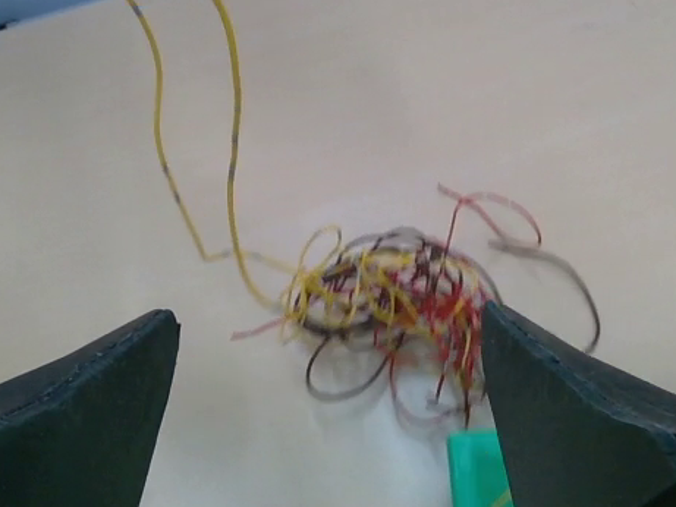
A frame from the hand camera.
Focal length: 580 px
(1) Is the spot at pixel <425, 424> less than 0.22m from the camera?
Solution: Nope
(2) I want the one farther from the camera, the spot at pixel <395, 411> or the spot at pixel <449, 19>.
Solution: The spot at pixel <449, 19>
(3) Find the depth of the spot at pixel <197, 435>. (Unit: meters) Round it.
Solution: 0.31m
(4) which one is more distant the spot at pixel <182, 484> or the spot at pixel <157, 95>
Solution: The spot at pixel <157, 95>
